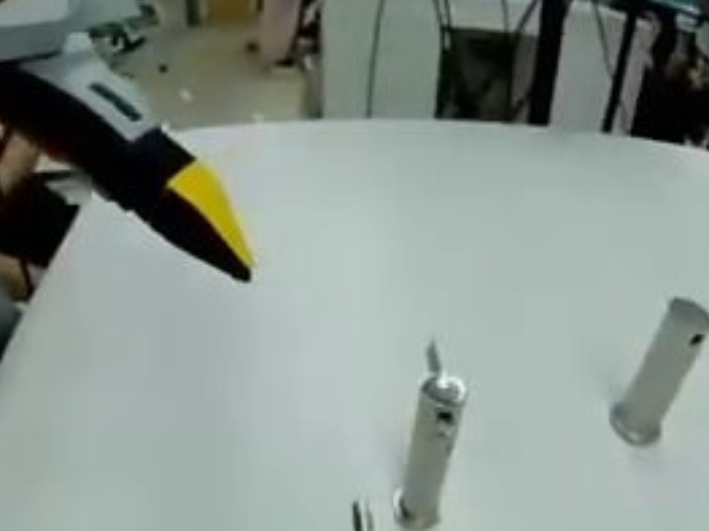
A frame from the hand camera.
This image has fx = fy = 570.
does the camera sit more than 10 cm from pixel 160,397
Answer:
yep
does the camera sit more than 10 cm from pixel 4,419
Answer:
yep
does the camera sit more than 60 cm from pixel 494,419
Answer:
nope
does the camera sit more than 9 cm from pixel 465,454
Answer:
yep
